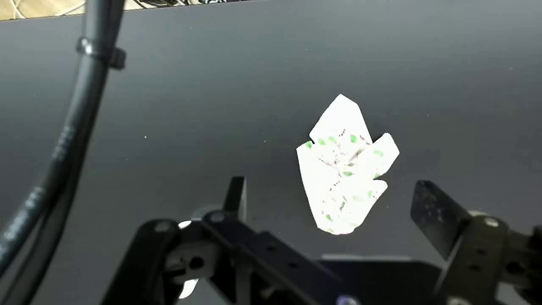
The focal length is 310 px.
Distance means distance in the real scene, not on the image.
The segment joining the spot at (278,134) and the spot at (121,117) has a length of 0.26 m.
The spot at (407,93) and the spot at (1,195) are 0.72 m apart.
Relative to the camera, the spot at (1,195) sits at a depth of 0.55 m.
